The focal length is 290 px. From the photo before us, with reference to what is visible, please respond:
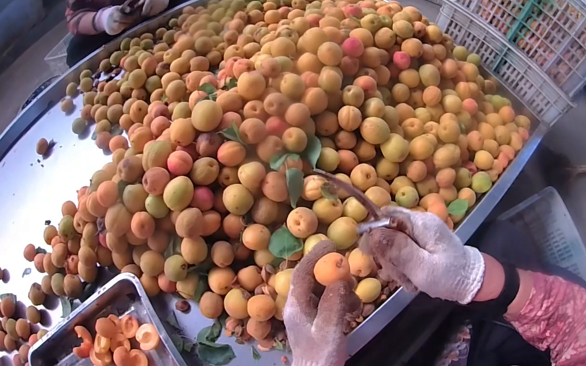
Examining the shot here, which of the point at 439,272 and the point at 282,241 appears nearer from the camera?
the point at 439,272

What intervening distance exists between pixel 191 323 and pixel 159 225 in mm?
156

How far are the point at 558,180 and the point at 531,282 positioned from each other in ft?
4.142

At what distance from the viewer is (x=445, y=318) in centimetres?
47.9

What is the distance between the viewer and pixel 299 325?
25.0 cm

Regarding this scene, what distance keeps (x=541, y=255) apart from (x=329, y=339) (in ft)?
3.304

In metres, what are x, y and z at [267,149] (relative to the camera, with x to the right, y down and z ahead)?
(-0.036, -0.047, 0.404)

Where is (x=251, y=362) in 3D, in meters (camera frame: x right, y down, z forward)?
(-0.069, 0.256, 0.354)

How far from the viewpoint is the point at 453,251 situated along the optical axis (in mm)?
211

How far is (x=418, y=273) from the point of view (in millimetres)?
209

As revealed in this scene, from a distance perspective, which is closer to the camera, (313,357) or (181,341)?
(313,357)

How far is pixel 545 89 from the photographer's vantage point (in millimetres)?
534

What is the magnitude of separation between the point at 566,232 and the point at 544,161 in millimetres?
600

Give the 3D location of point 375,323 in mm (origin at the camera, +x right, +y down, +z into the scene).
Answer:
(106, 187, 340)

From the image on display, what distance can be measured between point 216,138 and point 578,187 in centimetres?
167.1

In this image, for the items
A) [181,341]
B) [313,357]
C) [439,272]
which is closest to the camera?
[439,272]

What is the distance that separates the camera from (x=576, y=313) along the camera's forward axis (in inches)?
6.46

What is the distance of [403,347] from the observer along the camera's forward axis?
0.530 m

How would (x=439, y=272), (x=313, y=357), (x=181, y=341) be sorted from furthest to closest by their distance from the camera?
(x=181, y=341) → (x=313, y=357) → (x=439, y=272)

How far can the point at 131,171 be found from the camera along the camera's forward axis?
0.384 metres

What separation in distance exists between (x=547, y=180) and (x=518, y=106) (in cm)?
66.4

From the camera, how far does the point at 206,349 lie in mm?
362

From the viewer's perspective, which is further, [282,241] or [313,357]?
[282,241]
